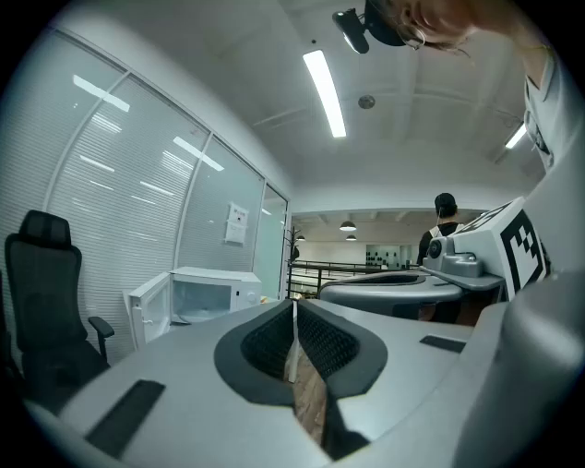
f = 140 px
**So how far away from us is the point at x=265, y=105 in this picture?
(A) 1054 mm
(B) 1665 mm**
(B)

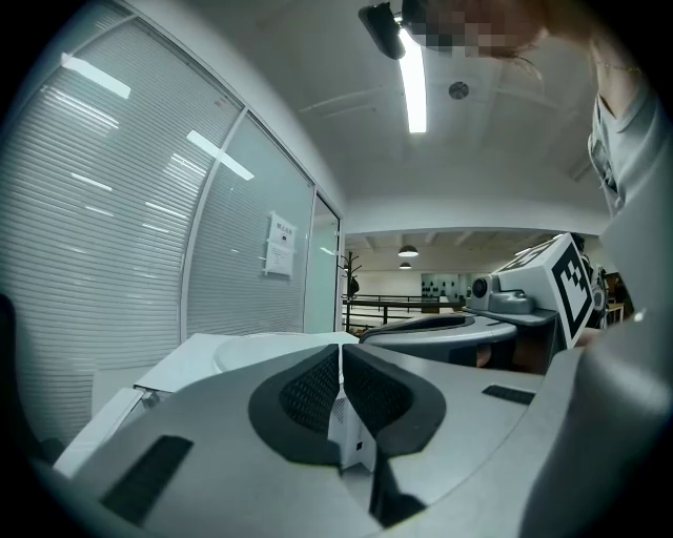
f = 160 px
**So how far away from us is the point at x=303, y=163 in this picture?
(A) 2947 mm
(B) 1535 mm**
(B)

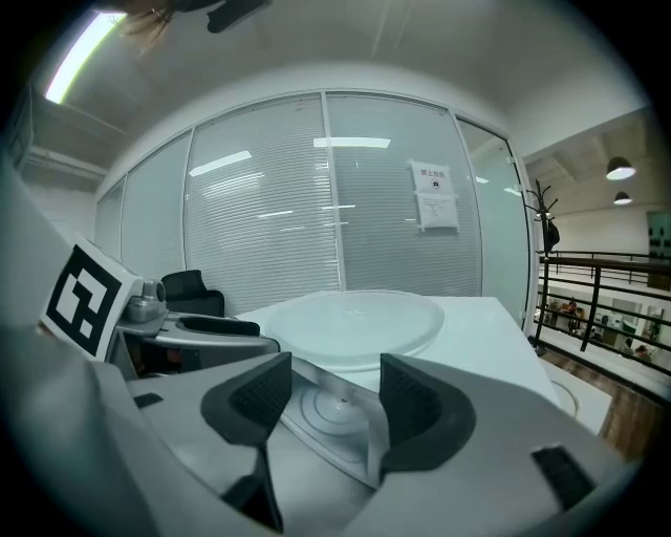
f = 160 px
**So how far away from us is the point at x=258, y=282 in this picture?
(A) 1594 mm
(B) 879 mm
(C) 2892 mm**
(B)

